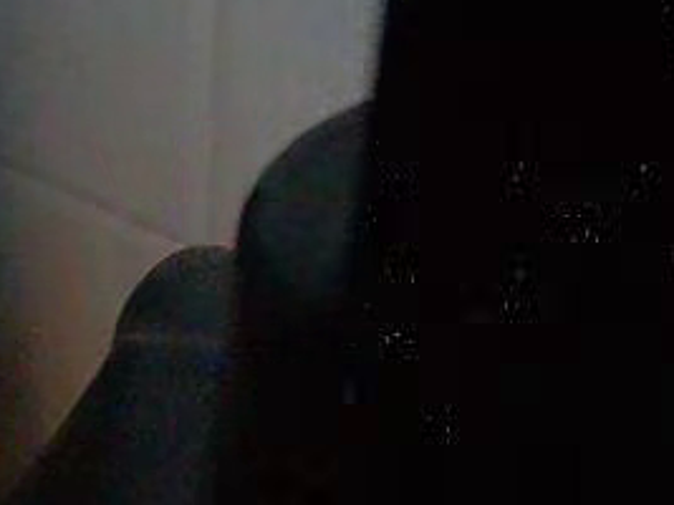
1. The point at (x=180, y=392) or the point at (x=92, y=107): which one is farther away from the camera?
The point at (x=92, y=107).
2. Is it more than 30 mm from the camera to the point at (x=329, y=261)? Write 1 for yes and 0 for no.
1
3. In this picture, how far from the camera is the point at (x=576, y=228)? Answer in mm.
About 59 mm.
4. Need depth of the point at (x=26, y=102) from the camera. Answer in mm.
About 439 mm.
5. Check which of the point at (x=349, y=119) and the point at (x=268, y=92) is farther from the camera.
The point at (x=268, y=92).
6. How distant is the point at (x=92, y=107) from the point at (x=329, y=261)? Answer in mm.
About 381 mm.
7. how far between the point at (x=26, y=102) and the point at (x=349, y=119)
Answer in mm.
About 400 mm.
